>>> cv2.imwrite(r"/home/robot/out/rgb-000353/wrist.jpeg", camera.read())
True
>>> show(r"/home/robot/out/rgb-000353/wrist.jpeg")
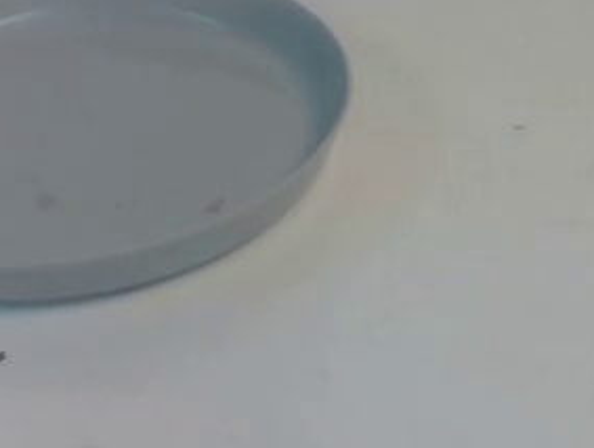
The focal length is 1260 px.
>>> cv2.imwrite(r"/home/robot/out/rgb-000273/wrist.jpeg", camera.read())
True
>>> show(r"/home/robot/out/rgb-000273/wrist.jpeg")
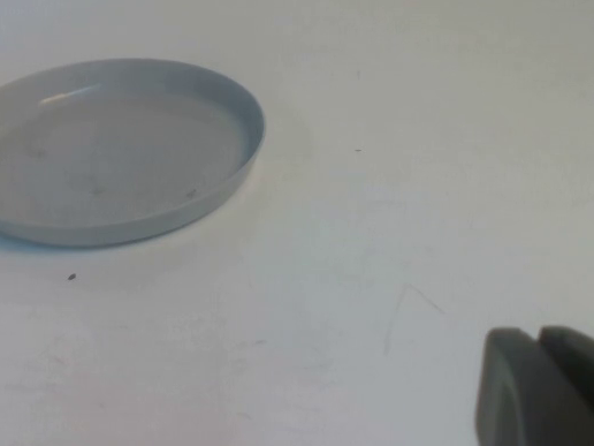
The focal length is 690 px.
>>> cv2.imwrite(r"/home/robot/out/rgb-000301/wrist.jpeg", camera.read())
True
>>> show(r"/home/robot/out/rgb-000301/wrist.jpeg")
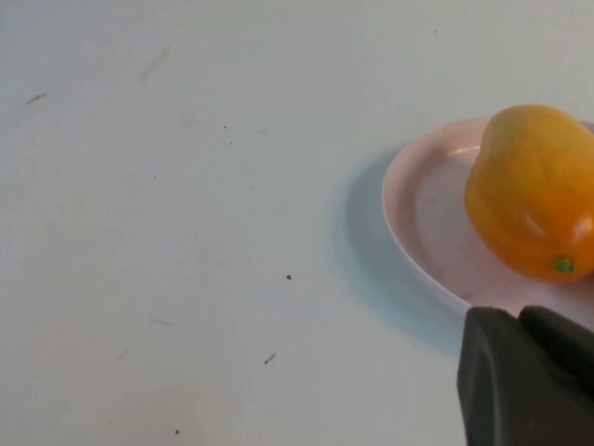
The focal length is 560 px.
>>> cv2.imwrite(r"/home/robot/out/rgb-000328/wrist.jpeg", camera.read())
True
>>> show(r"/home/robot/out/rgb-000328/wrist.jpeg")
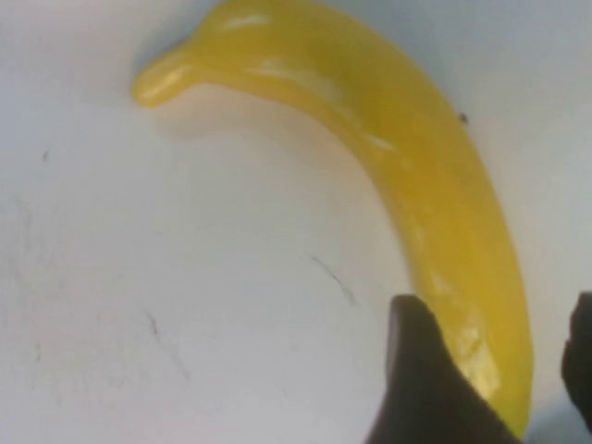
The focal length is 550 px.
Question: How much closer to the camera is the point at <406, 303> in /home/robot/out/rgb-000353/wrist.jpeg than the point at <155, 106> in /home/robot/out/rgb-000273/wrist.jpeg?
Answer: 4.5 inches

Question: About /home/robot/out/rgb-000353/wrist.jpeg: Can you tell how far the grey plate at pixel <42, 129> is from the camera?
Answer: 17.3 inches

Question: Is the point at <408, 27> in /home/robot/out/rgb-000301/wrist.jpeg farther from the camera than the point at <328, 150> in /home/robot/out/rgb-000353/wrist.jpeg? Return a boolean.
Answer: true

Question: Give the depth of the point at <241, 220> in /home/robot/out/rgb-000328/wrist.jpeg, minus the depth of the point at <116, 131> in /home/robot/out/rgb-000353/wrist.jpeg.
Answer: -9.0 inches

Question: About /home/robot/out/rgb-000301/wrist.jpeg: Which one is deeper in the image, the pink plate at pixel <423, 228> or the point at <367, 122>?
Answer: the point at <367, 122>

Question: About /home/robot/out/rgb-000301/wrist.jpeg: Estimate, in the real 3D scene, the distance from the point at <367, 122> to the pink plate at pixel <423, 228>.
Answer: 4.7 inches

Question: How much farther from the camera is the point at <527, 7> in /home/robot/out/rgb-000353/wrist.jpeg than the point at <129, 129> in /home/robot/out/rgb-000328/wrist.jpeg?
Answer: 11.8 inches

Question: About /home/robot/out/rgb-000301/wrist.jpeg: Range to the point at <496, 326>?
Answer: 4.0 inches

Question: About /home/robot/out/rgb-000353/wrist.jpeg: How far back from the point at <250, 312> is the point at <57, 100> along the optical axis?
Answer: 3.8 inches

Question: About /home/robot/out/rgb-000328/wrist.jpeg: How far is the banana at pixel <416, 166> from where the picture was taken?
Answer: 7.7 inches

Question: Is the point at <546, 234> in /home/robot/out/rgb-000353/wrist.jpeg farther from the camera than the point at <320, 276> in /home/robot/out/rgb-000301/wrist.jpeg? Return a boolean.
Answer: true

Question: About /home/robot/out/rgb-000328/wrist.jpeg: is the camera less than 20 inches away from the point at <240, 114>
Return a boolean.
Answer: true

